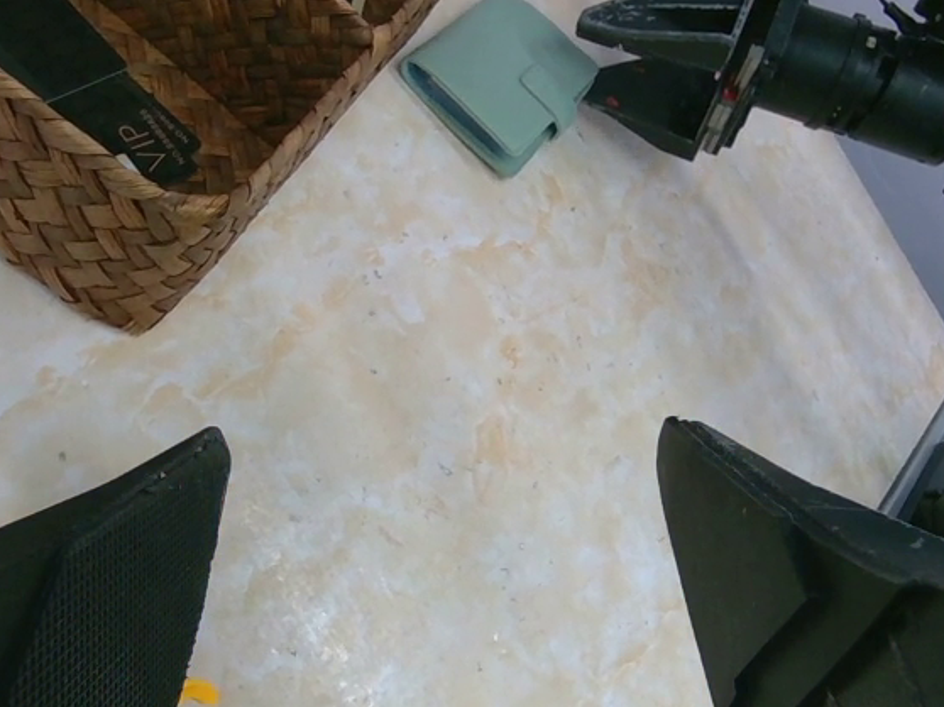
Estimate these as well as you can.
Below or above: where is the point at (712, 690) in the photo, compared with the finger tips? below
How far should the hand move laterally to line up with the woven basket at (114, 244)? 95 mm left
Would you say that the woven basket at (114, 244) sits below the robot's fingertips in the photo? no
